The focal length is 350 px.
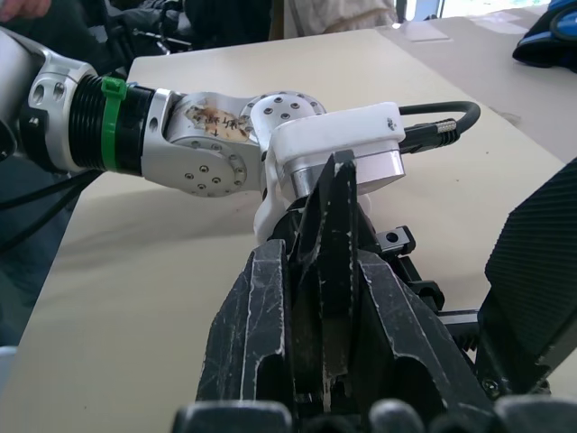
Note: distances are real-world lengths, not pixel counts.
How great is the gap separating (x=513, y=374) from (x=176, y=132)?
0.191 metres

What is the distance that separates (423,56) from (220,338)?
52.6 cm

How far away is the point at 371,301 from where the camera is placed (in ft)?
0.221

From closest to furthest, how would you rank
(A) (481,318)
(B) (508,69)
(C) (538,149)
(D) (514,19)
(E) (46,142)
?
(A) (481,318), (E) (46,142), (C) (538,149), (B) (508,69), (D) (514,19)

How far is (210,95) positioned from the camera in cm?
22.0

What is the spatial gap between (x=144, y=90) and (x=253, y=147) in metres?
0.071

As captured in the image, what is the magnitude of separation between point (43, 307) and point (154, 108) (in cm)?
14.1

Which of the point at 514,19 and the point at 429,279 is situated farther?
the point at 514,19

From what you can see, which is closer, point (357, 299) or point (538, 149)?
point (357, 299)

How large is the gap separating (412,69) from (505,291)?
1.423ft

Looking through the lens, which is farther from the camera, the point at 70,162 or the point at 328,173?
the point at 70,162

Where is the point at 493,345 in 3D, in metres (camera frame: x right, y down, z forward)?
(0.058, 0.037, 0.099)

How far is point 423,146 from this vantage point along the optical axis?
142 mm

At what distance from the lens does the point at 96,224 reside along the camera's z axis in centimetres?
27.1

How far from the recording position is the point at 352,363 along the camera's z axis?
2.93 inches

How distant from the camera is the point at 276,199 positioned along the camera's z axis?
166 millimetres

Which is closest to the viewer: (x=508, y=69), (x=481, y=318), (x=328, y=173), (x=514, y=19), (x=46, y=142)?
(x=328, y=173)

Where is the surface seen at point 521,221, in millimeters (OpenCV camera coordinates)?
(55, 2, 83)

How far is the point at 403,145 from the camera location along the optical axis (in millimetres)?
139

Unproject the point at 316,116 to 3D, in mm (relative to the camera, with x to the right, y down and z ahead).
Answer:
(9, -33, 122)

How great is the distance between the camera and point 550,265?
0.247 ft

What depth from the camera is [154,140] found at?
202mm

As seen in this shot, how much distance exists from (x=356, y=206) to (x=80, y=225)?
0.268 meters
